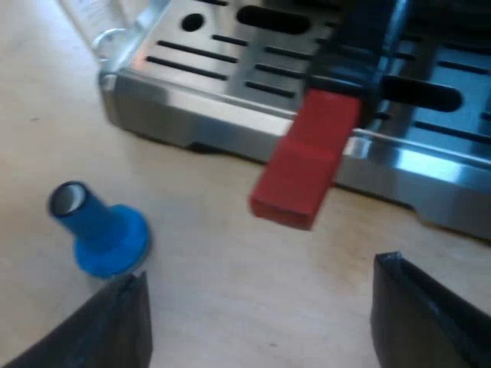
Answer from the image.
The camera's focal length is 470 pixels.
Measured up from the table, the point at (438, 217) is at twenty-one millimetres.
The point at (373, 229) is zero millimetres above the table.
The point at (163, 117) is forty millimetres above the table.
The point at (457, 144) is fifty-seven millimetres above the table.
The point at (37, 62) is zero millimetres above the table.
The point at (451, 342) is two hundred three millimetres above the table.
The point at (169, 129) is thirty millimetres above the table.
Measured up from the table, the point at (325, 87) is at one hundred sixty-one millimetres.
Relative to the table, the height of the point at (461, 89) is fifty-seven millimetres.
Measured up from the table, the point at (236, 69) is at fifty-seven millimetres.
